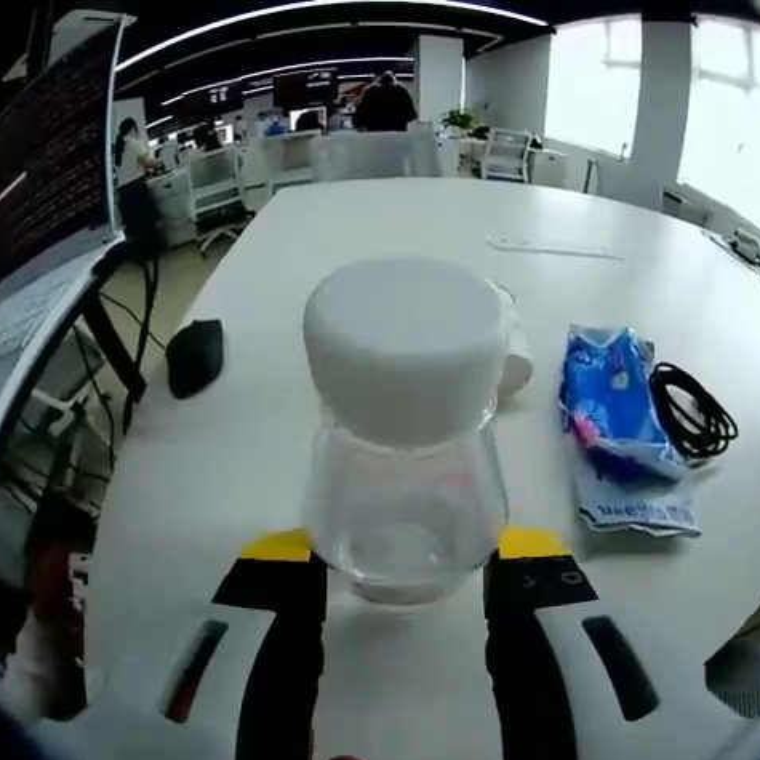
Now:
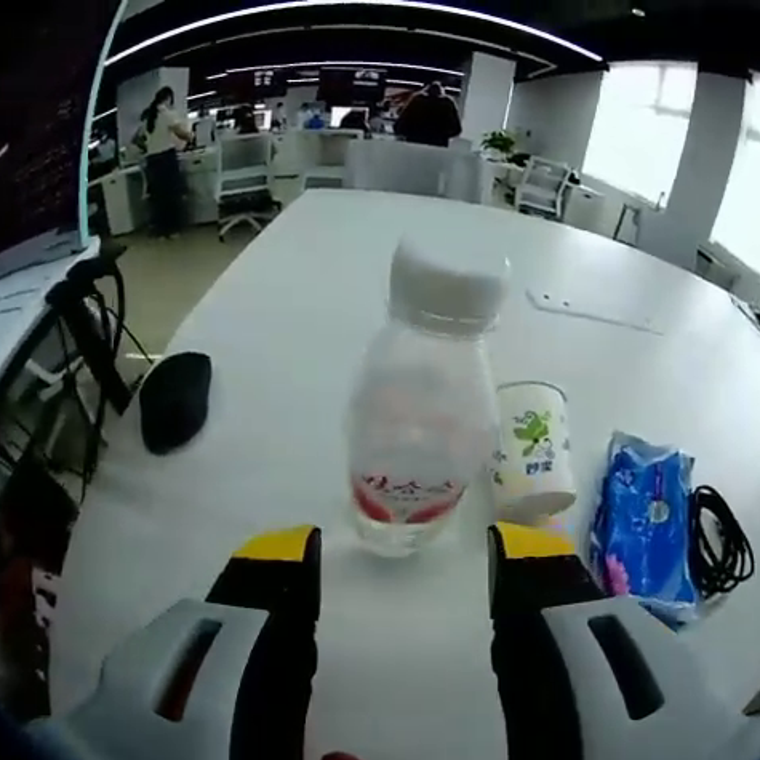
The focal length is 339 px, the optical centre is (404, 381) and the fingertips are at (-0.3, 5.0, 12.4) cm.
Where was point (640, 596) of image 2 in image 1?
[611, 440]
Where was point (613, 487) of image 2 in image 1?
[573, 366]
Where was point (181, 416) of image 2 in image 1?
[203, 363]
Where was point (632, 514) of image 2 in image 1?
[595, 384]
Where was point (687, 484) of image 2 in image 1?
[648, 363]
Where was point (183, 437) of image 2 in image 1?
[203, 383]
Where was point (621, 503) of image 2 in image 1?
[583, 377]
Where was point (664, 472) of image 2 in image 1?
[619, 349]
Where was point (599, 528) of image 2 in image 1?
[565, 398]
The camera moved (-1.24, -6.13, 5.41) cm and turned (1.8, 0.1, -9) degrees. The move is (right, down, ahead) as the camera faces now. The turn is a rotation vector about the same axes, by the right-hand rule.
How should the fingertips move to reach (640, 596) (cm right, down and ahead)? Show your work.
Same point in image 1: (611, 440)
Lens distortion: too large to triangulate
Depth ≈ 13.7 cm
Right of the camera ≈ 14.4 cm
Down from the camera ≈ 13.1 cm
Offset = (right, down, depth) − fingertips = (14.4, 13.1, 13.7) − (-0.3, 5.0, 12.4) = (14.7, 8.1, 1.3) cm
Is that point where the fingertips would close? no
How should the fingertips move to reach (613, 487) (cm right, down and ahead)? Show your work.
Same point in image 1: (573, 366)
Lens distortion: too large to triangulate
Depth ≈ 20.9 cm
Right of the camera ≈ 15.6 cm
Down from the camera ≈ 7.9 cm
Offset = (right, down, depth) − fingertips = (15.6, 7.9, 20.9) − (-0.3, 5.0, 12.4) = (15.9, 2.9, 8.5) cm
Is that point where the fingertips would close? no
